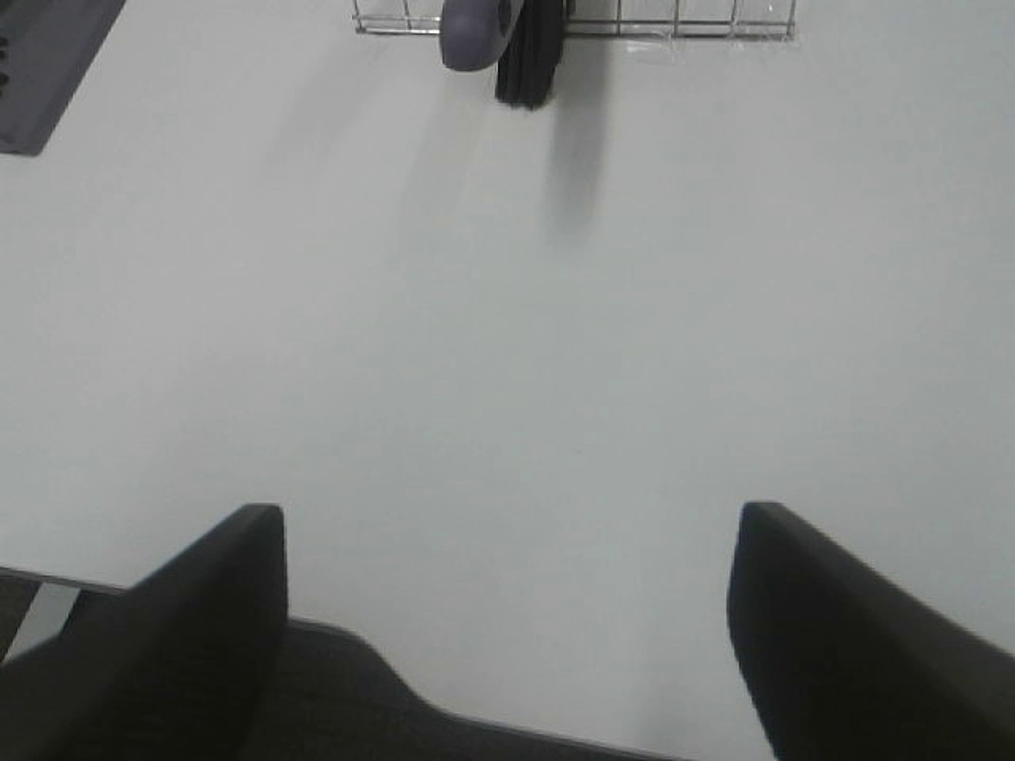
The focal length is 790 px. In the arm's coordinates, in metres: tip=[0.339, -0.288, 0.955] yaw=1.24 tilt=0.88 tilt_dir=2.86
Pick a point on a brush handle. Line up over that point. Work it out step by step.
Brush handle: at (478, 27)
Where the gripper would land: (529, 713)
Offset right in the picture ≈ -0.014 m
Offset up in the picture ≈ 0.252 m
Picture right, in the arm's axes = (cos(yaw), sin(yaw)) = (cos(1.24), sin(1.24)) = (0.325, 0.946)
Picture up, in the arm's axes = (-sin(yaw), cos(yaw)) = (-0.946, 0.325)
Move = offset right × picture right + offset up × picture up = -0.014 × (0.325, 0.946) + 0.252 × (-0.946, 0.325) = (-0.243, 0.069) m
New position = tip + move = (0.339, -0.288) + (-0.243, 0.069) = (0.096, -0.219) m
Length of the move = √((-0.243)² + 0.069²) = 0.253 m
Lined up to begin with (within 0.02 m)? 0.253 ≥ 0.02, so no
